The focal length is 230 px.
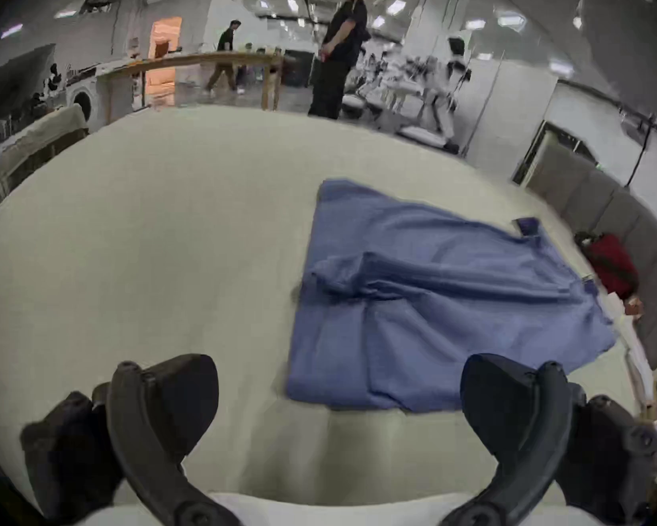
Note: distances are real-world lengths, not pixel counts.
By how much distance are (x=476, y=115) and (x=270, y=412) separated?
3757 mm

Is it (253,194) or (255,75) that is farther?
(255,75)

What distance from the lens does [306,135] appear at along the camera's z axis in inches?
20.18

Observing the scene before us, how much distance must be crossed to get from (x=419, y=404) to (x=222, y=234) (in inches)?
8.76

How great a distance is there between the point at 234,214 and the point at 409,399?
0.782 ft

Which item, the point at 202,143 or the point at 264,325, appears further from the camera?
the point at 202,143

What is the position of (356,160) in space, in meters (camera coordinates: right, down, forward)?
(0.057, -0.211, 0.433)

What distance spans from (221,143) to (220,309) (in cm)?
38.3

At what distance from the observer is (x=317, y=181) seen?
1.067 feet

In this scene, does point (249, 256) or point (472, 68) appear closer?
point (249, 256)

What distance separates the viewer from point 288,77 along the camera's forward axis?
577.0 cm

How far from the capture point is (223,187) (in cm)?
26.8

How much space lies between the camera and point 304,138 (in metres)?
0.488

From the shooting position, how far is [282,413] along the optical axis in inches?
4.51

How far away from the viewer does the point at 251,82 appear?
14.964 ft

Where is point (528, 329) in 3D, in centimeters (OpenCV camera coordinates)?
(22.9, 8.3, 18.7)

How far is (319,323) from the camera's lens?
0.534 feet

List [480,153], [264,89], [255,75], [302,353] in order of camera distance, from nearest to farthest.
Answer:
[302,353], [264,89], [480,153], [255,75]

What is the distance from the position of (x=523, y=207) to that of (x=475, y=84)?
3.348 m

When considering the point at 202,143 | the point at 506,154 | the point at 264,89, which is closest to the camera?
the point at 202,143

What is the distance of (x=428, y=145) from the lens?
1958 millimetres

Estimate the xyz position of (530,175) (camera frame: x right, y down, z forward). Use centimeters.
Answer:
(108.3, -44.9, 82.2)

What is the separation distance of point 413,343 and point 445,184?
446 millimetres
